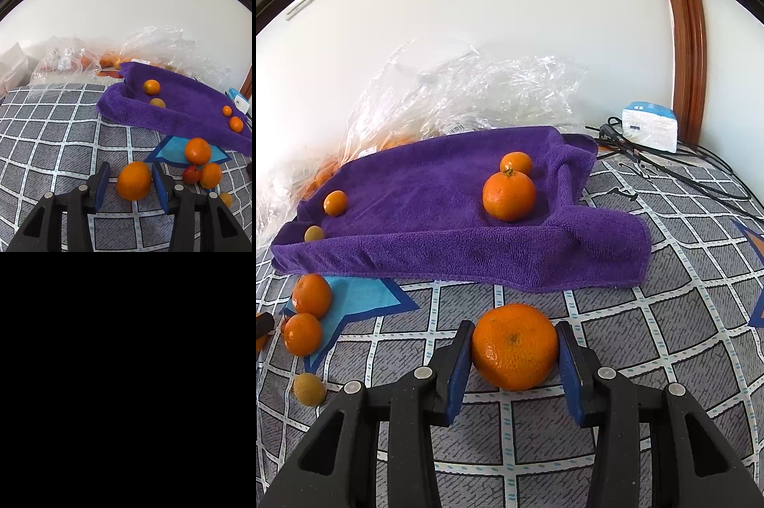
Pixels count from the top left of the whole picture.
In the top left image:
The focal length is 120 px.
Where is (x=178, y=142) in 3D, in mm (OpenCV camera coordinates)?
(75, 23, 159)

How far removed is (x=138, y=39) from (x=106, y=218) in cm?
43.4

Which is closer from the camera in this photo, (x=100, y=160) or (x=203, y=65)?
(x=100, y=160)

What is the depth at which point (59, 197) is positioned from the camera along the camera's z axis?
0.065 metres

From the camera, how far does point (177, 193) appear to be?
0.064m

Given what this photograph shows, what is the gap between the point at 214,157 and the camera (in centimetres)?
15.0

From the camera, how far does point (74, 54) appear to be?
24.2 centimetres

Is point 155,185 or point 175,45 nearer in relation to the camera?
point 155,185

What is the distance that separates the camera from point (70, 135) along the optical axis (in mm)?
141

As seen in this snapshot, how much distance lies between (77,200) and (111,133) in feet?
0.337

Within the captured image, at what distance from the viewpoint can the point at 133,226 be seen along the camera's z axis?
0.261ft

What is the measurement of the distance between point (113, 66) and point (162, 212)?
0.382 m

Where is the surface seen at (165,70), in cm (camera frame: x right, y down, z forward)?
(10.4, -15.2, 28.7)

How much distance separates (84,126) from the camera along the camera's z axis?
15.3 cm

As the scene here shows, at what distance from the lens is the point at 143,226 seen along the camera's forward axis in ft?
0.261

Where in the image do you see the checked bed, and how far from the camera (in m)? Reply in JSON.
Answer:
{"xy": [35, 154], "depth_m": 0.114}

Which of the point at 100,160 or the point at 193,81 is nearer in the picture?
the point at 100,160

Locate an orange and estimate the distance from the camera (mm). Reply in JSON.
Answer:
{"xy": [133, 181], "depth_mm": 90}

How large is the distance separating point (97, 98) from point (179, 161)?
0.525ft
